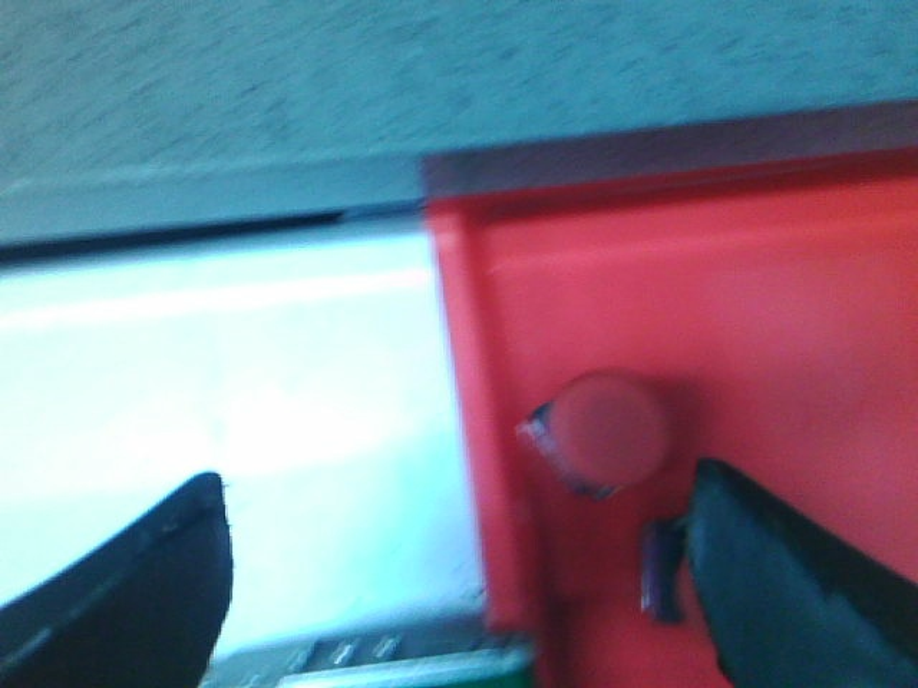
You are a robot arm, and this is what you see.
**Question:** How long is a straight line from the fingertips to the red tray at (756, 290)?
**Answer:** approximately 8.9 inches

